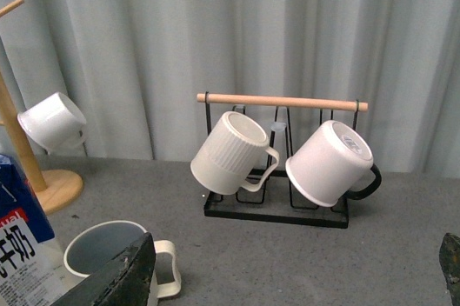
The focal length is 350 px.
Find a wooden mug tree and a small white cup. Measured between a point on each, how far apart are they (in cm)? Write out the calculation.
Wooden mug tree: pixel (57, 188), depth ≈ 60.1 cm
Small white cup: pixel (54, 123), depth ≈ 52.1 cm
Offset in the image plane ≈ 11.3 cm
Depth offset = 60.1 - 52.1 = 8.0 cm
Straight-line distance = √(offset in the image plane² + depth offset²) = √(11.3² + 8.0²) = 13.8 cm
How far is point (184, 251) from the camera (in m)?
0.485
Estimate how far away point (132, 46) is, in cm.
60.3
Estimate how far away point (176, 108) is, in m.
0.655
